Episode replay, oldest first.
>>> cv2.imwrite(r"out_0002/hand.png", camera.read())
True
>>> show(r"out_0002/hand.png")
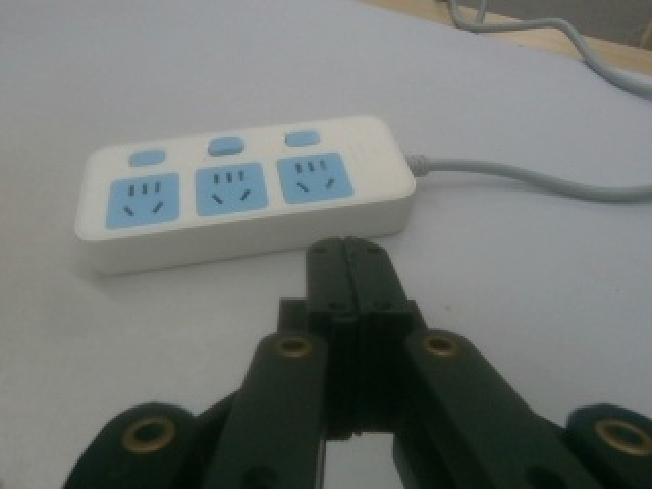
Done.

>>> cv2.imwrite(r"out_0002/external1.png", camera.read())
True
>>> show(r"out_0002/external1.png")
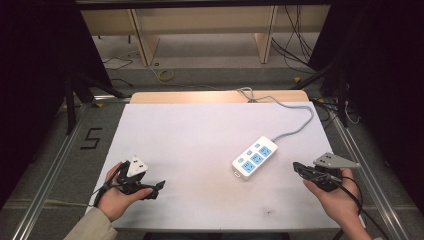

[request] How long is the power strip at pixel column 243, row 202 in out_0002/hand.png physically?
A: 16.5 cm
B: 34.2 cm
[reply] A: 16.5 cm
